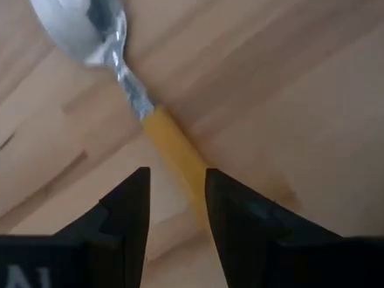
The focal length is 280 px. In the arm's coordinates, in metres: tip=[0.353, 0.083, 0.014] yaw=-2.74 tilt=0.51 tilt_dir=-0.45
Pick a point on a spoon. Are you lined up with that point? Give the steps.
Spoon: at (80, 15)
Going straight down, the gripper lands at: (190, 180)
Gap right in the picture: about -0.051 m
Gap up in the picture: about 0.076 m
Picture right, in the arm's axes = (cos(yaw), sin(yaw)) = (cos(-2.74), sin(-2.74)) = (-0.920, -0.391)
Picture up, in the arm's axes = (-sin(yaw), cos(yaw)) = (0.391, -0.920)
Move = gap right * picture right + gap up * picture up = -0.051 * (-0.920, -0.391) + 0.076 * (0.391, -0.920) = (0.077, -0.050) m
Target = tip + move = (0.353, 0.083) + (0.077, -0.050) = (0.430, 0.033) m
Distance to move = sqrt(0.077^2 + (-0.050)^2) = 0.092 m
Lined up (within 0.02 m)? 0.092 >= 0.02, so no
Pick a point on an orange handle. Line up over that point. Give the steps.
Orange handle: at (172, 146)
Going straight down, the gripper lands at: (190, 180)
Gap right in the picture: about -0.008 m
Gap up in the picture: about 0.014 m
Picture right, in the arm's axes = (cos(yaw), sin(yaw)) = (cos(-2.74), sin(-2.74)) = (-0.920, -0.391)
Picture up, in the arm's axes = (-sin(yaw), cos(yaw)) = (0.391, -0.920)
Move = gap right * picture right + gap up * picture up = -0.008 * (-0.920, -0.391) + 0.014 * (0.391, -0.920) = (0.013, -0.010) m
Target = tip + move = (0.353, 0.083) + (0.013, -0.010) = (0.366, 0.073) m
Distance to move = sqrt(0.013^2 + (-0.010)^2) = 0.016 m
Lined up to begin with (within 0.02 m)? 0.016 < 0.02, so yes
